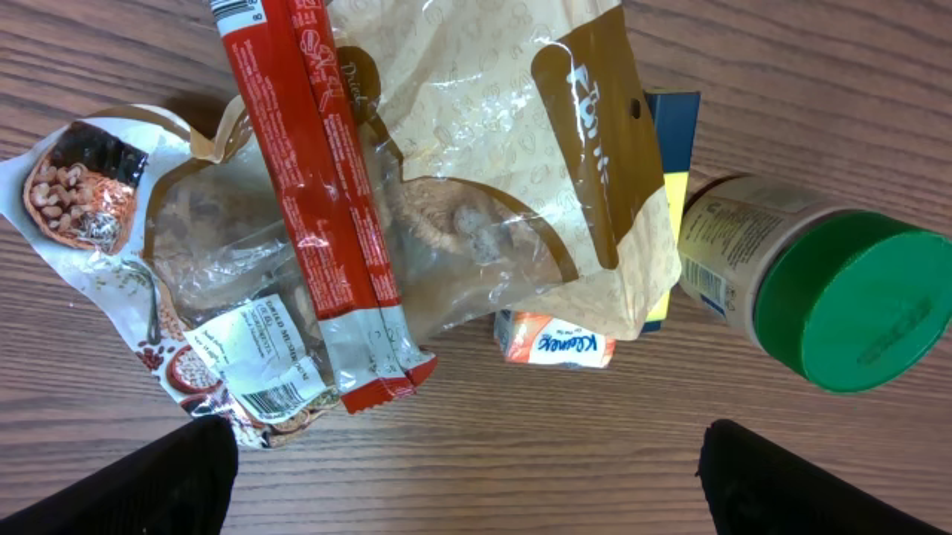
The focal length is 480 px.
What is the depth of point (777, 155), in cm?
23.1
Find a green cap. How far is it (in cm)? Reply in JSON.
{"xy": [854, 297], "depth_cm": 16.3}
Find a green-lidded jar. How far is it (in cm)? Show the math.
Position in the image: (818, 274)
Endpoints: (785, 365), (839, 203)
Size in the image = √((839 - 785)² + (365 - 203)²) = 171 px
Physical size ≈ 6.3 cm
Depth = focal length · physical size / size in the image = 480 · 6.3 / 171 = 17.7 cm
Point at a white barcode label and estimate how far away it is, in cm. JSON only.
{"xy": [708, 283], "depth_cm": 21.0}
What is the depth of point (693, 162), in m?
0.224
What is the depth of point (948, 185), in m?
0.259
